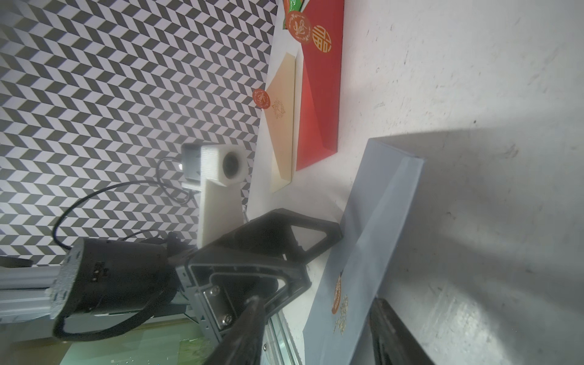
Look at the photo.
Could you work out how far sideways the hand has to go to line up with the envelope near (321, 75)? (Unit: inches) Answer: 0.5 right
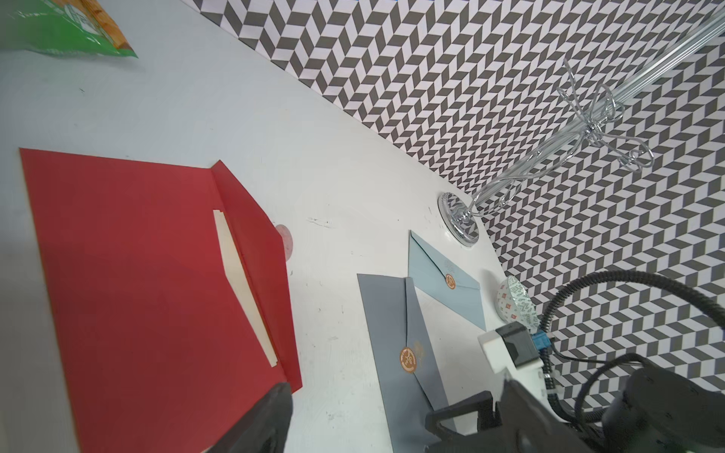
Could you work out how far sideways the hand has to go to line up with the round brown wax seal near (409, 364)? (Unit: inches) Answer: 1.3 right
